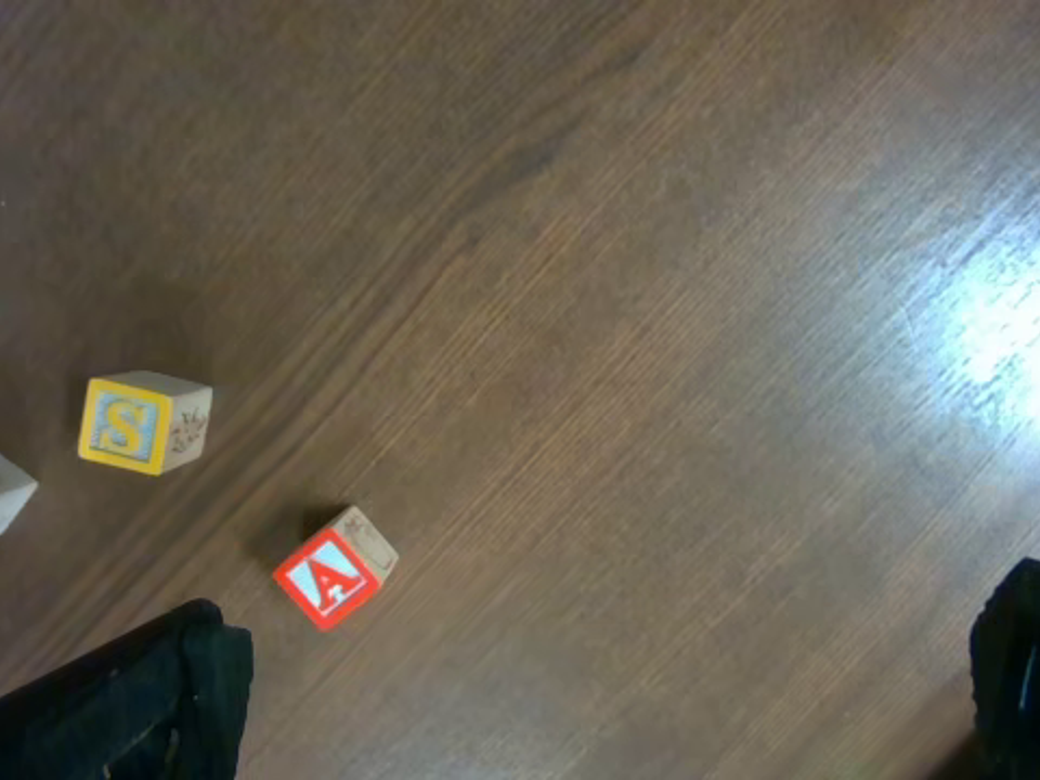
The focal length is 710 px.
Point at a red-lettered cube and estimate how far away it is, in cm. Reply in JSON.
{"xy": [332, 575], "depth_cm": 26.2}
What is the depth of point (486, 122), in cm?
27.4
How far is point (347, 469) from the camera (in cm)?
28.9
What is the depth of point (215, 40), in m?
0.268
